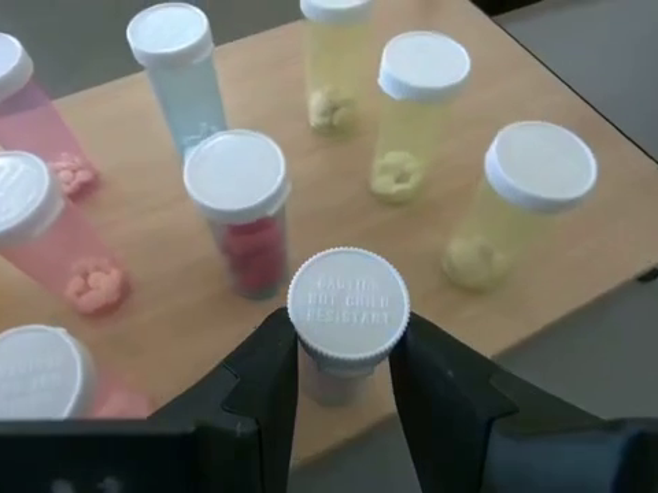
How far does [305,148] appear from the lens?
199 millimetres

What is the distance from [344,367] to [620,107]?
28.2 cm

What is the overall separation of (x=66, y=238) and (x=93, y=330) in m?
0.05

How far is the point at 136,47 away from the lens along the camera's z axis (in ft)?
0.45

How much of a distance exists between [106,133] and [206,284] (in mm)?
92

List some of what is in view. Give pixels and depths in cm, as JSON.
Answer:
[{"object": "cap", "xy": [348, 307], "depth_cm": 9.7}]

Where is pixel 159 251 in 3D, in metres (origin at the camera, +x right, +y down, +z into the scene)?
(-0.067, 0.002, 0.171)

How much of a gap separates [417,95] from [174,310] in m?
0.11

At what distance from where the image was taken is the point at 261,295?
163mm

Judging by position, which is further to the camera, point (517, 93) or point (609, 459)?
point (517, 93)

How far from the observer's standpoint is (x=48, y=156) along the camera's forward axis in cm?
16.4

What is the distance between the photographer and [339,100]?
0.19 m

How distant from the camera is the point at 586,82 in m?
0.29

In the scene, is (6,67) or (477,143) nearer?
(6,67)

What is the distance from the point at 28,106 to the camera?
0.14m

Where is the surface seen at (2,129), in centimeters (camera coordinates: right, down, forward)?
(-10.9, -3.9, 14.1)

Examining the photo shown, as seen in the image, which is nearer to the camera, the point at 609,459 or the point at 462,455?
the point at 609,459

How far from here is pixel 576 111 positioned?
0.22 m
